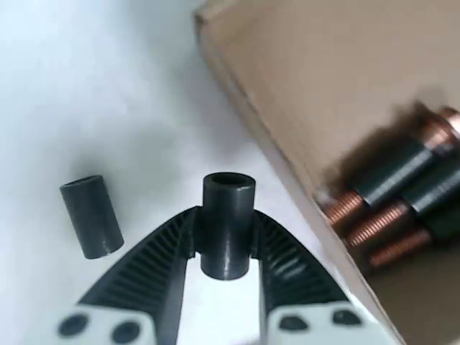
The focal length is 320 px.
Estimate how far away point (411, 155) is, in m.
0.145
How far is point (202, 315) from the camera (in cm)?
17.0
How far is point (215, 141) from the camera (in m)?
0.151
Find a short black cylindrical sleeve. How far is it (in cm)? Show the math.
Location: (228, 216)
Edges: (222, 280), (230, 172)
Apparent span = √((230 - 222)² + (280 - 172)²) = 108 px
Physical span ≈ 4.2 cm
Depth = focal length · physical span / apparent span = 320 · 4.2 / 108 = 12.4 cm
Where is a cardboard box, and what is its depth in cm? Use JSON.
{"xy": [287, 72], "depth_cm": 14.4}
